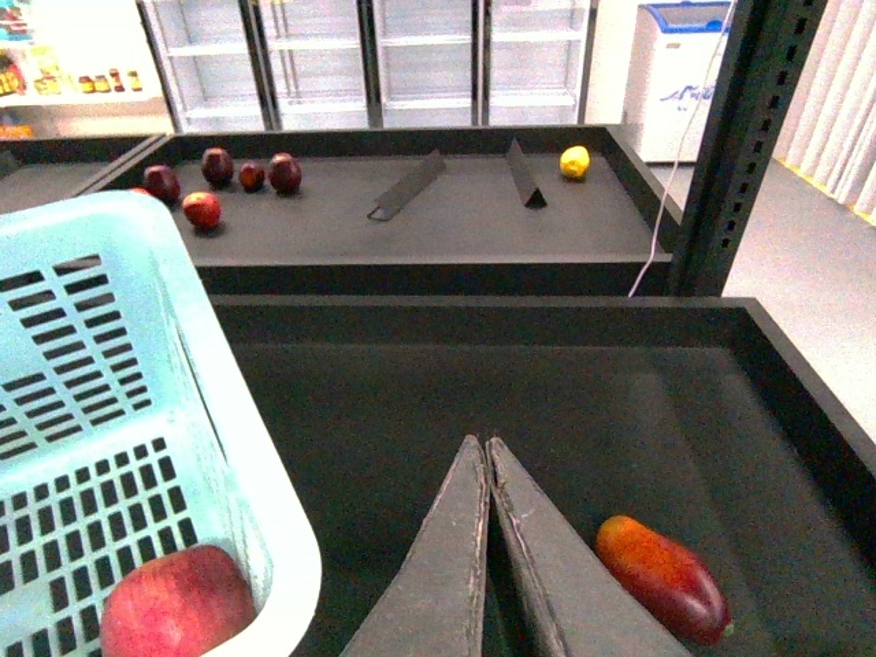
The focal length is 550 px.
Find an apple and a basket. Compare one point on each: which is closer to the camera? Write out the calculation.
Apple: pixel (284, 171), depth ≈ 123.3 cm
Basket: pixel (138, 455), depth ≈ 40.8 cm
Comparison: 40.8 < 123.3
Closer to the camera: basket
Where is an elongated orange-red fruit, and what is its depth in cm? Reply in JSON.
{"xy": [659, 571], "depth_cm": 45.1}
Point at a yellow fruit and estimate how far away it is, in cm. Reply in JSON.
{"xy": [576, 158], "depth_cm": 126.4}
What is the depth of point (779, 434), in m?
0.640
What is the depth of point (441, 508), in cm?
7.8
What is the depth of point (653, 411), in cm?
67.7
